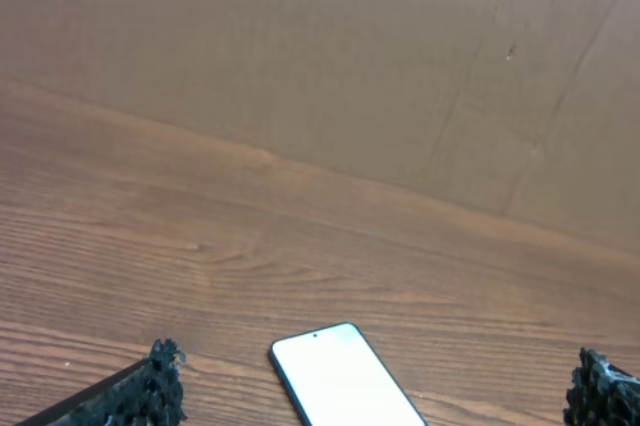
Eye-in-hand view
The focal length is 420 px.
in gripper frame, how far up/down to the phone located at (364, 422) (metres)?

It's 0.162 m down.

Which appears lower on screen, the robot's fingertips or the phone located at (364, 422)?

The phone located at (364, 422) is lower in the photo.

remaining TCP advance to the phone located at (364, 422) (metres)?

0.118 m from the fingertips.

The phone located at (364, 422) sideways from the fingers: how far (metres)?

From here, 0.011 m left.

